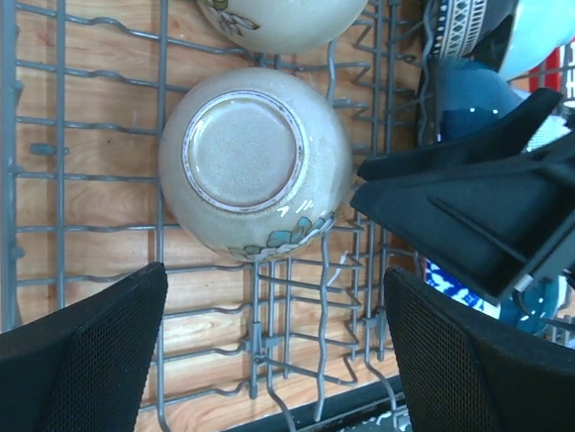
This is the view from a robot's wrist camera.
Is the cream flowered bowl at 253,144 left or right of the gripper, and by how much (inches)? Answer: It comes to 0.4 in to the left.
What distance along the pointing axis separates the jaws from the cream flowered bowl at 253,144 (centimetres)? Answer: 7.7 cm forward.
